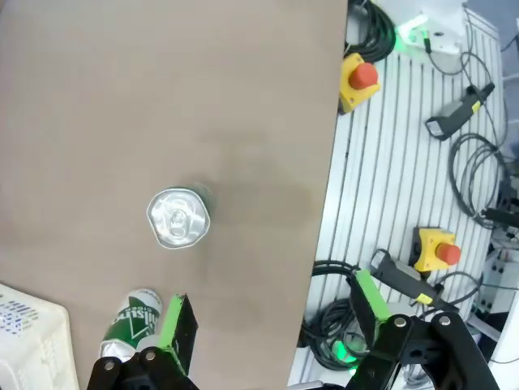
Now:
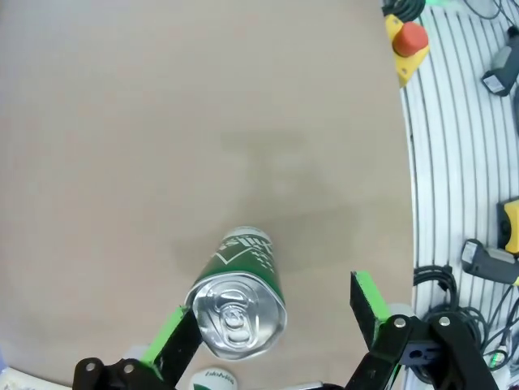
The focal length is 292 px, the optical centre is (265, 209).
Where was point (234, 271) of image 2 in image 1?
[184, 188]
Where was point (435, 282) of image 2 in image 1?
[344, 277]
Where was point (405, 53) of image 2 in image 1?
[356, 86]
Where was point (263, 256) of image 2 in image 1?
[204, 194]
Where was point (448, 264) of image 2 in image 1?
[357, 265]
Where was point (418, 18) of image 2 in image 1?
[384, 60]
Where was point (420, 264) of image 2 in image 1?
[332, 257]
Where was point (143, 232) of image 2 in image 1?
[120, 171]
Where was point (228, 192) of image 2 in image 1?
[190, 155]
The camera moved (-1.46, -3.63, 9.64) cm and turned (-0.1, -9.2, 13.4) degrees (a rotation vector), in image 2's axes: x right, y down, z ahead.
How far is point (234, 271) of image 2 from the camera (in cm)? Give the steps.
Same point in image 1: (184, 188)
Lens distortion: small
With the camera's turn undone = (184, 188) rotated by (0.1, 9.2, -13.4) degrees = (230, 202)
Shift in y = 202 − 271 = -69 px
Pixels from centre = 202 − 209 = -7 px
Depth = (focal length × move down − pixels from centre × move ahead) / shift = (292 × (-3.63) − (-7) × 9.64) / (-69) = (-1059.96 − (-67.48)) / (-69) = -992.48 / (-69) = 14.4 cm
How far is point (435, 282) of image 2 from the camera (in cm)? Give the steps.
Same point in image 1: (344, 277)
Lens distortion: too large to triangulate
Depth ≈ 41.3 cm
